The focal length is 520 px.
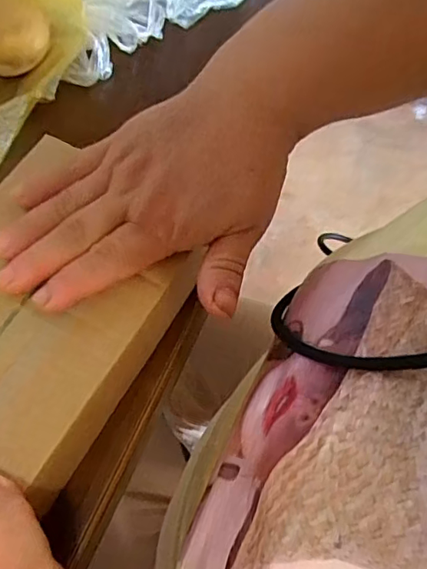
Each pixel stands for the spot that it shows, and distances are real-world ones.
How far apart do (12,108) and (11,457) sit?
0.25m

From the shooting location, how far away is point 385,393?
204 millimetres

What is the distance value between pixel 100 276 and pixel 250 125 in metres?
0.10

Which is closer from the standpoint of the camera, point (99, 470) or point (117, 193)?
point (117, 193)

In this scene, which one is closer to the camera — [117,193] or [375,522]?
[375,522]

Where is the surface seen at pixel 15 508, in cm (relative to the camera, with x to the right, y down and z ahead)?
(-7.9, 8.9, 19.4)

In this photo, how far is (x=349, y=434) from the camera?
0.20 meters

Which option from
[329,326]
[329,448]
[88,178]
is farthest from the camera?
[88,178]

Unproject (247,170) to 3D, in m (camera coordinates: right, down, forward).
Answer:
(0.016, -0.053, 0.255)

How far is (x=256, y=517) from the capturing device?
0.650 ft

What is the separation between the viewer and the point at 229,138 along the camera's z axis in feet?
0.85

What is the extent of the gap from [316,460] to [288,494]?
1.6 cm

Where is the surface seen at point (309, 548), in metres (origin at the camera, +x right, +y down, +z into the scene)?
(0.033, 0.090, 0.172)

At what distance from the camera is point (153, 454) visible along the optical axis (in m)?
0.99

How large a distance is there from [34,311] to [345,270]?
0.16m

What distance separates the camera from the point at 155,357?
0.33 metres

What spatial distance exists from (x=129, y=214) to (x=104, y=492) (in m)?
0.17

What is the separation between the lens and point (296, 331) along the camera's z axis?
0.26 m

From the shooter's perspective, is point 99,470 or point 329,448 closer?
point 329,448

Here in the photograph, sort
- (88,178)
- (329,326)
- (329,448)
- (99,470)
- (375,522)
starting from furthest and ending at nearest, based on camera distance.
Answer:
(99,470) → (88,178) → (329,326) → (329,448) → (375,522)

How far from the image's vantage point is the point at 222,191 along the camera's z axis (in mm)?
254

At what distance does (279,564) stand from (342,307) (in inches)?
4.72

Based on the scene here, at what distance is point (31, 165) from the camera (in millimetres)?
289
